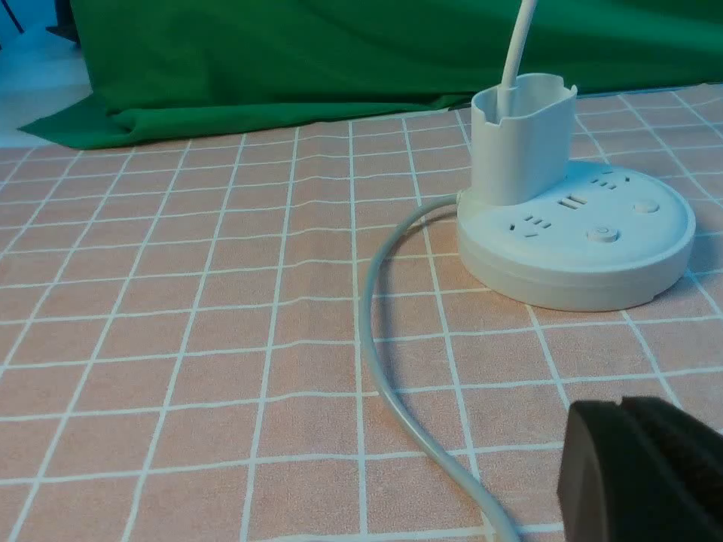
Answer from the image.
- what is distance of the lamp at 577,233 to the camera
Answer in cm.
- It's about 37.1 cm away.
- Check if point 123,179 is closer to camera than point 441,251. (Y/N)
- N
- Give an estimate of the distance between the lamp at 577,233 and point 441,251. Answer in cm.
- Looks like 8.7 cm.
- What's the as-the-crow-flies distance from point 478,82 to point 569,502? Answer in cm.
- Somewhere around 53.4 cm.
- So how far away from us is point 569,502 in this picture? Answer in cm.
- Depth: 11.3 cm.
